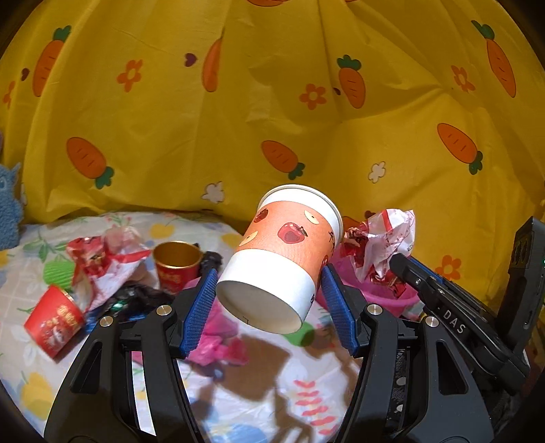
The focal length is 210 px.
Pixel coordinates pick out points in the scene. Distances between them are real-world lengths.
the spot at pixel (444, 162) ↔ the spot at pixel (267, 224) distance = 22 inches
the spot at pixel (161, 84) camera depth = 13 inches
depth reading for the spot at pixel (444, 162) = 16 inches
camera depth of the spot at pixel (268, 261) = 4 inches
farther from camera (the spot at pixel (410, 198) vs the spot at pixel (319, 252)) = the spot at pixel (410, 198)
